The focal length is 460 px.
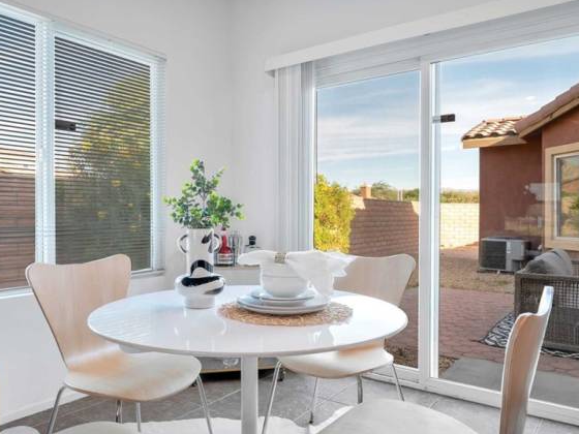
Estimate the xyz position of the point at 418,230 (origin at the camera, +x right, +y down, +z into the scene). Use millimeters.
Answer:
(846, 95, 3095)

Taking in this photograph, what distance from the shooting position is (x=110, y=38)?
118 inches

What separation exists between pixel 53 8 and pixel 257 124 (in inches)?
65.3

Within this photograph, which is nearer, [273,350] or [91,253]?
[273,350]

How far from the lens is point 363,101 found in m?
3.37

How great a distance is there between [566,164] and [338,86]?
1.58 metres

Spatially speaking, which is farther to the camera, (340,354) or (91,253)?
(91,253)

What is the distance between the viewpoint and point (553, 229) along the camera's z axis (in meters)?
2.68

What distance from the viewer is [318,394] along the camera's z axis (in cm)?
287

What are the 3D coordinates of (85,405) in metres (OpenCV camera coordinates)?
(-1.22, 1.13, 2.61)

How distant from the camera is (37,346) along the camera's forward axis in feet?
8.28

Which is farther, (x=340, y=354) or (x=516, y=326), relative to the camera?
(x=340, y=354)

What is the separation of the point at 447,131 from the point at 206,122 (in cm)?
184

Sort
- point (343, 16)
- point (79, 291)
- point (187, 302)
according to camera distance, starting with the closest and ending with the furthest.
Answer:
point (187, 302), point (79, 291), point (343, 16)

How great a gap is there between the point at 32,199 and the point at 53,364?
0.98 meters

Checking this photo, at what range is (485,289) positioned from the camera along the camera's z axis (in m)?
2.91

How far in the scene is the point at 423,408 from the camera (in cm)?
152

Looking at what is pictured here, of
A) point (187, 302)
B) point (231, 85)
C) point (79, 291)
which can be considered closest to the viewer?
point (187, 302)

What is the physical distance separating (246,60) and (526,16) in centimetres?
205

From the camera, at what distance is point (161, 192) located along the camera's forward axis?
3.38 metres

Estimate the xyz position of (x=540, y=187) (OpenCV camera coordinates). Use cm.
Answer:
(142, -16, 272)

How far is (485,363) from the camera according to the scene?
2.90 metres

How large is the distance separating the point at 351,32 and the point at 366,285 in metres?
1.85
